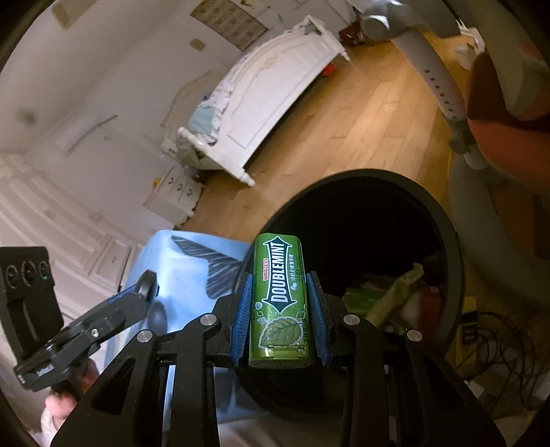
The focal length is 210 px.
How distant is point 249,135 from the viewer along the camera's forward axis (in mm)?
1562

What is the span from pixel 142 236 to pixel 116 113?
84.95 inches

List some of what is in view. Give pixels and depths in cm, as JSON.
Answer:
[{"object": "green Doublemint gum box", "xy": [280, 303], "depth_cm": 11.2}]

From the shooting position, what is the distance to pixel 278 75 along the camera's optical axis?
1.520 meters

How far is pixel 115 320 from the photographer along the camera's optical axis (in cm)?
10.0

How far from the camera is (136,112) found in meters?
2.546

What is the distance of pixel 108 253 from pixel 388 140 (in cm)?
212.5

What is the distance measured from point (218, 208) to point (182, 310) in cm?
186.8

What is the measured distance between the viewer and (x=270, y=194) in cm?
138.2

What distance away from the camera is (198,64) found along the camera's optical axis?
2773mm

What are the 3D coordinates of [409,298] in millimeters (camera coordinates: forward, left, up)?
(311, -238, -124)

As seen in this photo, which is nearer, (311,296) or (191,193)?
(311,296)

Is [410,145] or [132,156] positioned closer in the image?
[410,145]

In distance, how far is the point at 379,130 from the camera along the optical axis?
36.63 inches

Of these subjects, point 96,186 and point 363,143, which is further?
point 96,186

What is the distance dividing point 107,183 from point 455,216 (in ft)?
11.055

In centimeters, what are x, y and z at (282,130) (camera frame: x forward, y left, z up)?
(185.2, -6.0, 92.0)

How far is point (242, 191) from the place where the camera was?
5.818 ft
